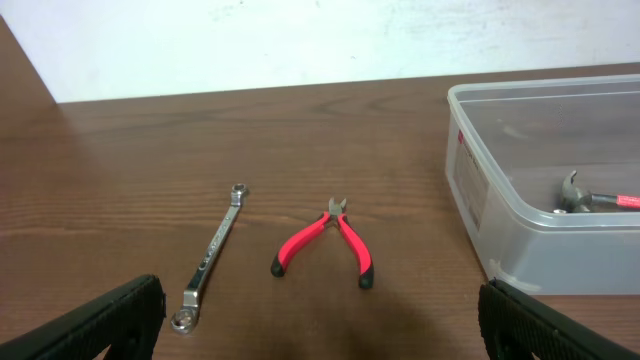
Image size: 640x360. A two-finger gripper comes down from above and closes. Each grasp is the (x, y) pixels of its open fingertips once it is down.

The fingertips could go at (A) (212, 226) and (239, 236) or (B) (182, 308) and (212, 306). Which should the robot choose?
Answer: A

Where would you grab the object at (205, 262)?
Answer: [[202, 245], [233, 247]]

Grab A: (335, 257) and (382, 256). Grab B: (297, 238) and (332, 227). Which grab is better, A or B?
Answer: A

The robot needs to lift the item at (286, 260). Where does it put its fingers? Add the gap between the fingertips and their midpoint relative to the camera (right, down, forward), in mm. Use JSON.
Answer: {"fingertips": [[305, 222], [324, 244]], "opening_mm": 36, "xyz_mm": [-7, 51, 317]}

